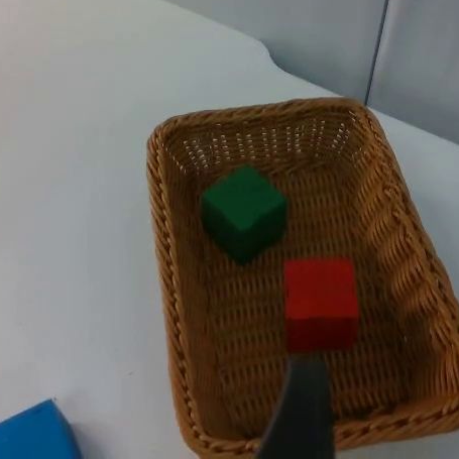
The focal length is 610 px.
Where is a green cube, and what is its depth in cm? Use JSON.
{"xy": [243, 207], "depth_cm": 46.7}
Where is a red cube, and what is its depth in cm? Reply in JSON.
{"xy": [322, 307], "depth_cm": 41.7}
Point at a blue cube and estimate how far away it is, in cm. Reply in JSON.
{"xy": [39, 433], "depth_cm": 38.1}
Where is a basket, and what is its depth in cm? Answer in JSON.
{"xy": [412, 380], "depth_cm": 43.9}
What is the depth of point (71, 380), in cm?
45.2
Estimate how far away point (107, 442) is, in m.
0.43
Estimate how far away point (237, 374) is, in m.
0.44
